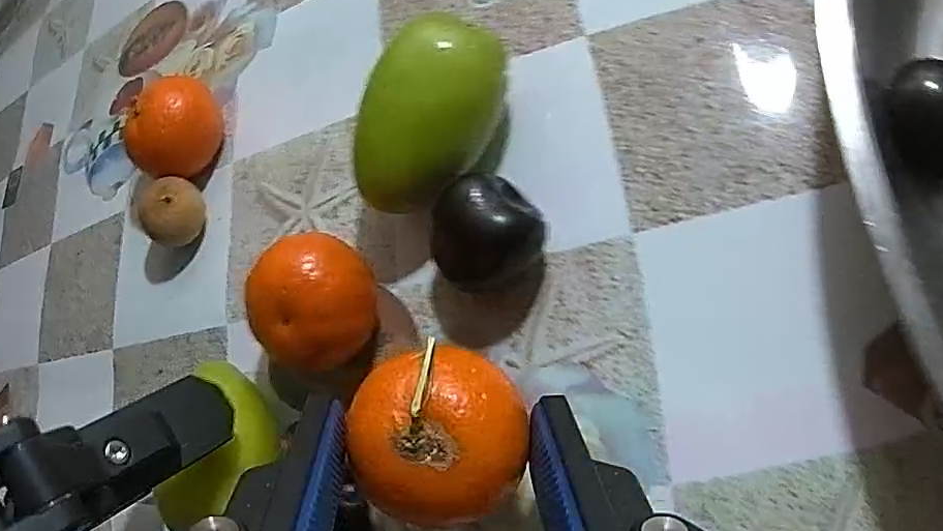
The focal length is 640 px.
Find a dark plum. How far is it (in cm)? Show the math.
Location: (487, 228)
Opposite edges: (431, 254), (537, 207)
Apparent size = √((537 - 431)² + (254 - 207)²) = 116 px
Real size ≈ 2.8 cm
Distance from the camera = focal length · real size / apparent size = 640 · 2.8 / 116 = 15.4 cm
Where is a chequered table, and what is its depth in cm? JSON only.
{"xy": [692, 202], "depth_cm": 14.6}
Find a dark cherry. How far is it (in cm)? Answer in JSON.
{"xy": [935, 129], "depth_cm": 10.7}
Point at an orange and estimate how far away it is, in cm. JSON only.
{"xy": [437, 435], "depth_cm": 11.1}
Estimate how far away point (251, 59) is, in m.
0.24
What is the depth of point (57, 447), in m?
0.10
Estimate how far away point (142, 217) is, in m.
0.21
